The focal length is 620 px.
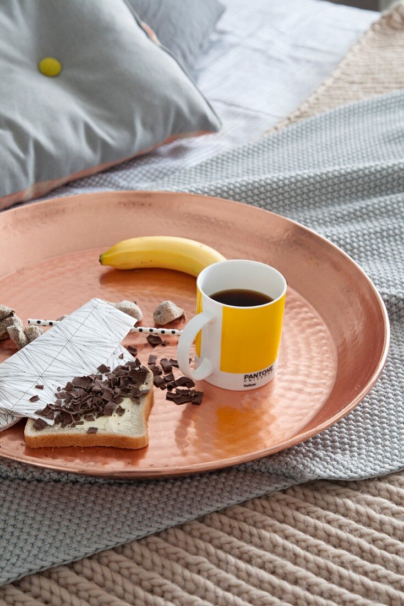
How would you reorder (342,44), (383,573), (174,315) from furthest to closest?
(342,44), (174,315), (383,573)

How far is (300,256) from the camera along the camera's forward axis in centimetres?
106

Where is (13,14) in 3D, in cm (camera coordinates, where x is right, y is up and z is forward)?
(-40, 61, 131)

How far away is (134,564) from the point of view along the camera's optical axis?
64 centimetres

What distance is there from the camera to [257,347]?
79 cm

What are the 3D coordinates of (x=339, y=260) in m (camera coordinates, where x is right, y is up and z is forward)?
(0.22, 0.07, 1.01)

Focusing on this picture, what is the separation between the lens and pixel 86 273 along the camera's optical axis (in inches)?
40.9

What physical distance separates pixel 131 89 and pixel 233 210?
43 cm

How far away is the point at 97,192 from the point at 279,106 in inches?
28.4

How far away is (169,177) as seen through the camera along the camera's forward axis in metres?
1.32

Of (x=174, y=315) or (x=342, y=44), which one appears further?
(x=342, y=44)

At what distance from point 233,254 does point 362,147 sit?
0.52 metres

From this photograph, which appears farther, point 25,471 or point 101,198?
point 101,198

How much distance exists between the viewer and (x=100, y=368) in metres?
0.79

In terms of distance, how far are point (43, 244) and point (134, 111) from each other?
44cm

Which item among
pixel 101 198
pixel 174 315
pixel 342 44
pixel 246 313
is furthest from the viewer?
pixel 342 44

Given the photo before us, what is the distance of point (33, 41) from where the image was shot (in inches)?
52.8

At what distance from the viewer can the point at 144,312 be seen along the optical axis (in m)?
0.95

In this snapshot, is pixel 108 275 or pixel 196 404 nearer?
pixel 196 404

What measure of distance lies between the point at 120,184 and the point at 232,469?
30.9 inches

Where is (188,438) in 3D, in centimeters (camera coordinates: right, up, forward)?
(-2, -16, 74)

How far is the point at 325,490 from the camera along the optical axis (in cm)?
72

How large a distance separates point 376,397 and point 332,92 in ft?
3.57
